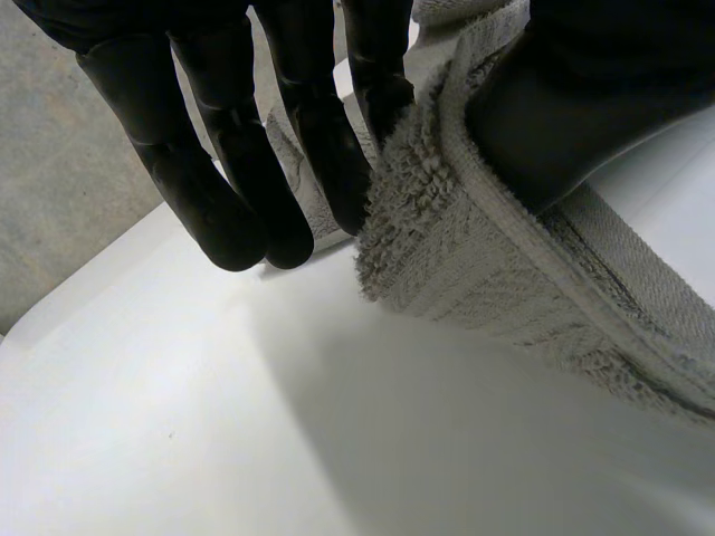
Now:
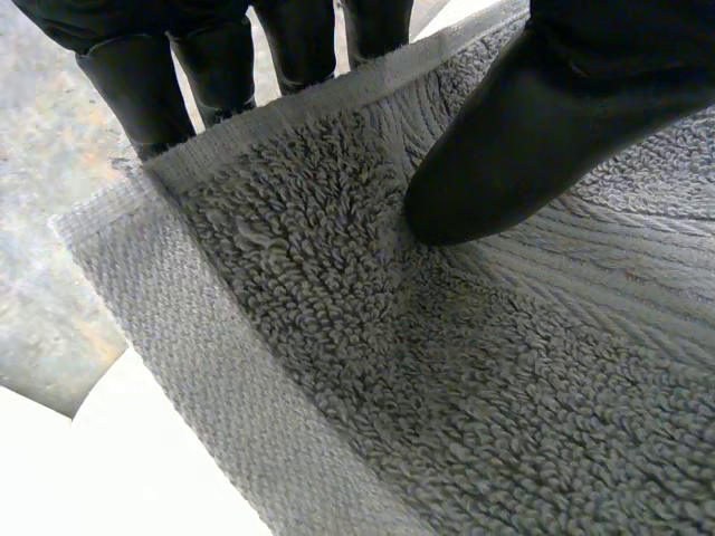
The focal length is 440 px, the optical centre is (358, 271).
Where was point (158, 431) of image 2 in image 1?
[75, 348]
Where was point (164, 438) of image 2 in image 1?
[79, 354]
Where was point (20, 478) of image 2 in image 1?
out of view
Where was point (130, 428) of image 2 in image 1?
[53, 345]
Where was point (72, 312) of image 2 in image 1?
[15, 239]
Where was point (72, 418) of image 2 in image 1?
[4, 335]
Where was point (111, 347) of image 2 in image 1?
[49, 277]
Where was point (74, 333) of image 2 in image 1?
[15, 259]
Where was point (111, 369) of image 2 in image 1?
[47, 296]
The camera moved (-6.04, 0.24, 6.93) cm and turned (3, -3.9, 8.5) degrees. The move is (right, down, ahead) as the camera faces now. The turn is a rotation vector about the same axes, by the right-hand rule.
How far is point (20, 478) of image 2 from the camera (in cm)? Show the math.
Same point in image 1: out of view, so can't triangulate
Depth by eye ≈ 39.3 cm
